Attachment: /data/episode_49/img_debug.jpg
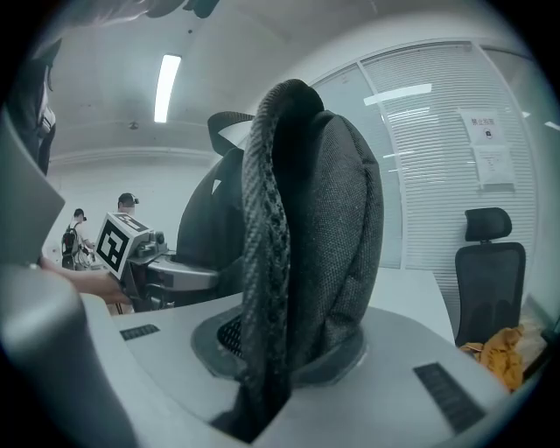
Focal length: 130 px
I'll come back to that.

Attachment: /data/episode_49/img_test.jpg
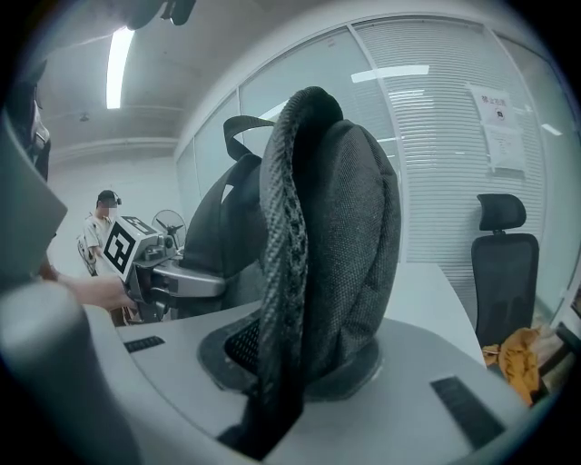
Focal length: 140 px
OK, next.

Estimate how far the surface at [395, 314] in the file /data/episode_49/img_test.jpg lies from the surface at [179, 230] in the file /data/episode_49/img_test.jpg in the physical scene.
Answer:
It comes to 2.96 m.
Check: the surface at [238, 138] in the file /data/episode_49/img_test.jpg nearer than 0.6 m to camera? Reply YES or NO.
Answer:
NO
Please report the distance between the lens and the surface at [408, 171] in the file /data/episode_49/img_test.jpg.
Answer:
Around 0.52 m.
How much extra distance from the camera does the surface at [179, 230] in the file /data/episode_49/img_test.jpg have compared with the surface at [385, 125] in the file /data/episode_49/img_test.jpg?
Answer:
Estimated 1.58 m.
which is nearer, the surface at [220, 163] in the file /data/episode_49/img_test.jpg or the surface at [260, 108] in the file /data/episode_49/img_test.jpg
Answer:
The surface at [260, 108] in the file /data/episode_49/img_test.jpg is the nearer one.
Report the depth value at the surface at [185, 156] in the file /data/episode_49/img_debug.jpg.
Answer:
Approximately 2.48 m.
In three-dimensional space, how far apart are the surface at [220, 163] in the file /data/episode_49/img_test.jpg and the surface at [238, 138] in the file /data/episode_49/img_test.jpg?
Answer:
Roughly 0.36 m in a straight line.
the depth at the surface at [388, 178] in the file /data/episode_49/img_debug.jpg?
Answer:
Approximately 0.68 m.
